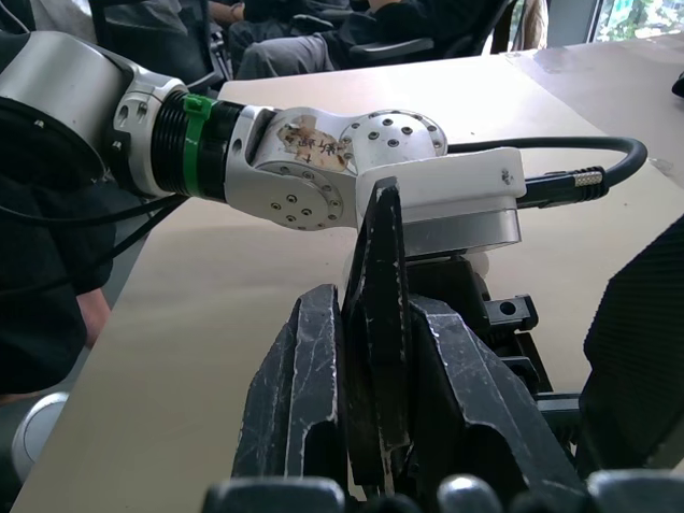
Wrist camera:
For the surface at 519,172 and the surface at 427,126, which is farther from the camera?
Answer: The surface at 427,126.
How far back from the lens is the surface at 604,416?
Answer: 0.094 m.
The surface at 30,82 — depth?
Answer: 0.196 m.
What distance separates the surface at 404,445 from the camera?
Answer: 0.079 m.
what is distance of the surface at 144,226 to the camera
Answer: 0.282 m.
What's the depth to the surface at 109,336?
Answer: 0.241 m.
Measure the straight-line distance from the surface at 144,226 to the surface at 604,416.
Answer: 0.273 m.
